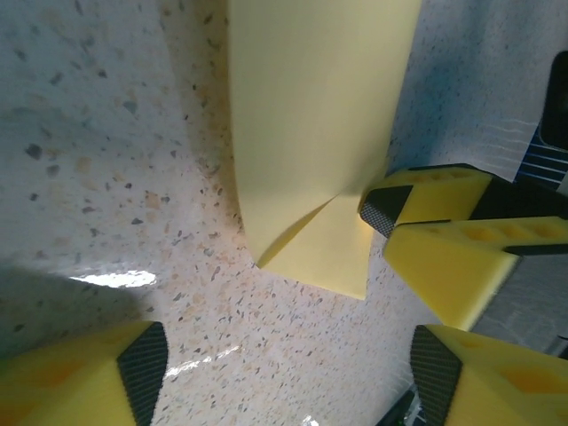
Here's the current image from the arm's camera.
Distance of point (300, 61) relative to the paper at (319, 133)?
=> 0.027 m
At what distance from the camera does point (434, 394) appear?
=> 0.080 m
What distance is there between point (434, 394) and point (67, 287)?
=> 0.087 m
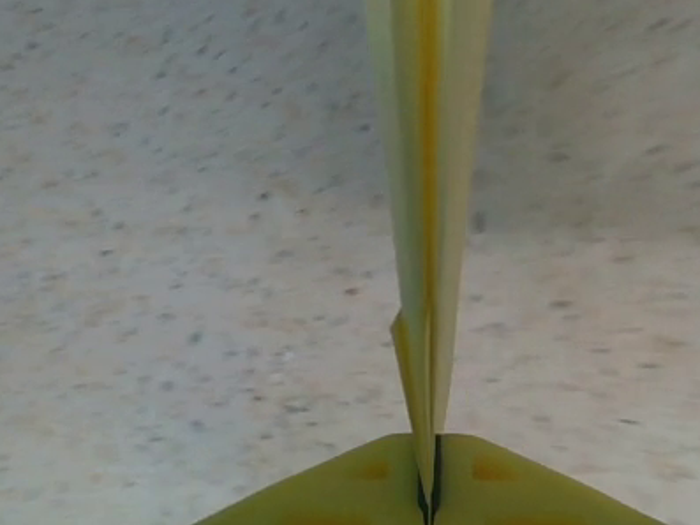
Distance of point (475, 48) relative to the speckled table at (69, 152)?
=> 0.138 m
At what distance from the camera does point (295, 117) appear?
=> 0.198 m
What distance is there between point (686, 251) and point (39, 478)?
=> 0.219 m
